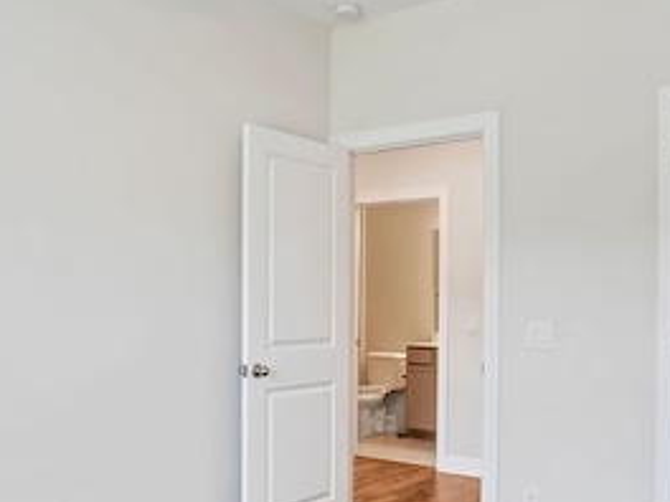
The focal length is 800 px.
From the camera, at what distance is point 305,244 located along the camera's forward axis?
3.93m

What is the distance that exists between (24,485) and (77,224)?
101 centimetres

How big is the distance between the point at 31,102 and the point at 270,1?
1485 millimetres

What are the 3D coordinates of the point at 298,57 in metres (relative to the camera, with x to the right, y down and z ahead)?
(-0.20, -0.99, 4.18)

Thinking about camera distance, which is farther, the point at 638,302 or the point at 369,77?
the point at 369,77

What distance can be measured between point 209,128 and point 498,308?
5.15 feet

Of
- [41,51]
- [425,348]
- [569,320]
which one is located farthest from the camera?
[425,348]

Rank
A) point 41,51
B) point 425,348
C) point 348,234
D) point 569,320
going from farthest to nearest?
point 425,348 → point 348,234 → point 569,320 → point 41,51

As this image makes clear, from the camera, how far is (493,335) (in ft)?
12.2

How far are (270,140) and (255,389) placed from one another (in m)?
1.15

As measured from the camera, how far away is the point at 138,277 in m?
3.30

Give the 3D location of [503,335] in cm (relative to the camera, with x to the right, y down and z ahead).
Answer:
(77, 40, 370)

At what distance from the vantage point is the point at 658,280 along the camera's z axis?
3.33 meters

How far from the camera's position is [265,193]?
372cm

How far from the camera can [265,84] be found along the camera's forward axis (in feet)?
13.0

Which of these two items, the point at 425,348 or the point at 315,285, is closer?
the point at 315,285

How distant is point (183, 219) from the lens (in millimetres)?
3521

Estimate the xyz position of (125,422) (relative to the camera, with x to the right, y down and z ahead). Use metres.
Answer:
(-0.87, 0.71, 3.21)

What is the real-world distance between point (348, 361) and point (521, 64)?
1.69 meters

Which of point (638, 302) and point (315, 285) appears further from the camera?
point (315, 285)

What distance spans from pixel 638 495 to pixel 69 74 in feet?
9.40

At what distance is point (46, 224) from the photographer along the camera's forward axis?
2960 millimetres

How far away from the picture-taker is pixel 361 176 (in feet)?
21.7
